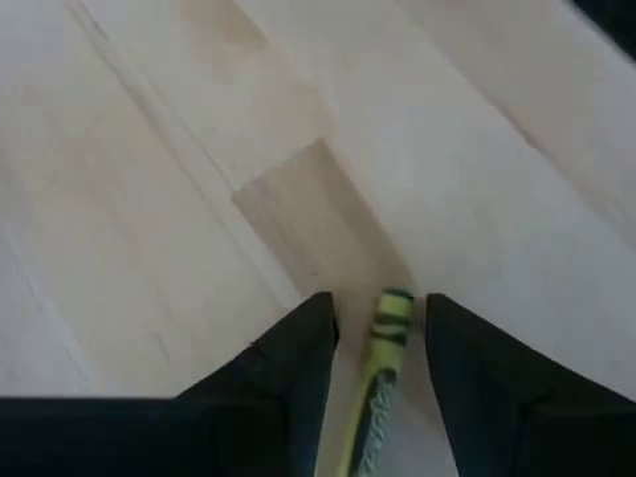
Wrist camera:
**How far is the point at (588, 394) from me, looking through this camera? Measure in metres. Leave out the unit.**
0.058

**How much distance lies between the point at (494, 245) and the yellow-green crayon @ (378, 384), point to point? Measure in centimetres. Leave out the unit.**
4.7

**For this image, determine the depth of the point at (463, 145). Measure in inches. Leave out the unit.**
4.6

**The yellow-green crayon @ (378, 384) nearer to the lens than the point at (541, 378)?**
no

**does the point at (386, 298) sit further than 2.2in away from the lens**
yes

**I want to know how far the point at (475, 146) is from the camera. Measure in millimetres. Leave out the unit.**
115

